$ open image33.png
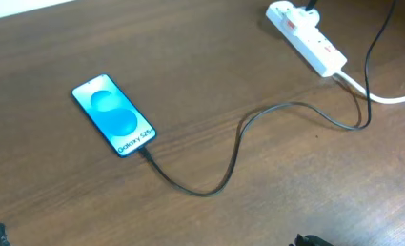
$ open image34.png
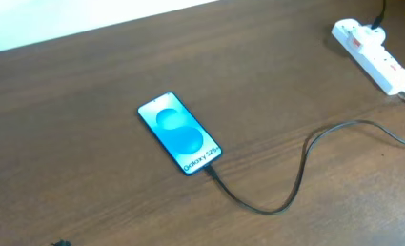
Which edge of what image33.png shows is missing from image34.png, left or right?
Right

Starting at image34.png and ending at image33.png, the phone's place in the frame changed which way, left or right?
Left

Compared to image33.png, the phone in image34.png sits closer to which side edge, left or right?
Right

